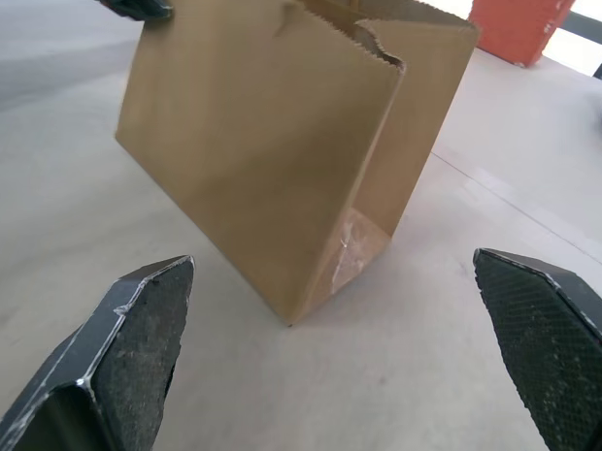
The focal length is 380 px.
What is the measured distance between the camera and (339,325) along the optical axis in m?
0.204

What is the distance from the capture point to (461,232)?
27.7 centimetres

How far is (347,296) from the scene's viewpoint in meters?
0.218

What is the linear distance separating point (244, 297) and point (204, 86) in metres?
0.115

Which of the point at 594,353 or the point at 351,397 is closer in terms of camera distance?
the point at 594,353

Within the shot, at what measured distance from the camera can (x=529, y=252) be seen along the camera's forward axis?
274 millimetres

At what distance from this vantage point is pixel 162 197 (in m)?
0.246

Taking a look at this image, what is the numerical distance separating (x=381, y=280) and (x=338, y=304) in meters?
0.034

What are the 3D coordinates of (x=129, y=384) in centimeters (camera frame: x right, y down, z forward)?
(-2.9, 2.7, 6.5)

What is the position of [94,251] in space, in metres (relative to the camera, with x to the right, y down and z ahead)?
(-0.113, 0.014, 0.207)

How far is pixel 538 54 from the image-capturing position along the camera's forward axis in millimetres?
540

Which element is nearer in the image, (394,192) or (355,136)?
(355,136)

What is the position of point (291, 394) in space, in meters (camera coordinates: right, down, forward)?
(-0.004, 0.077, 0.174)

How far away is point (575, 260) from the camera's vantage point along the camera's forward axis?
0.276 m

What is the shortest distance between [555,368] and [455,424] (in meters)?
0.123

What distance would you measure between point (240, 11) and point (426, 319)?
7.32 inches

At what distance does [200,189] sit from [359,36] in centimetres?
12.3

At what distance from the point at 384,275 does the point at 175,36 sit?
0.609 ft

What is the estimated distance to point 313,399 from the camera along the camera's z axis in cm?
17.4

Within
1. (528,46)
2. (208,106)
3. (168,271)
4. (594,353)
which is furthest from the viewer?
(528,46)

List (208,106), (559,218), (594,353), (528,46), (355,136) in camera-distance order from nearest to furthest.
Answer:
(594,353) → (355,136) → (208,106) → (559,218) → (528,46)

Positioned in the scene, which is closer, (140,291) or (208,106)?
(140,291)

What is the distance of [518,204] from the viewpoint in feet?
1.020
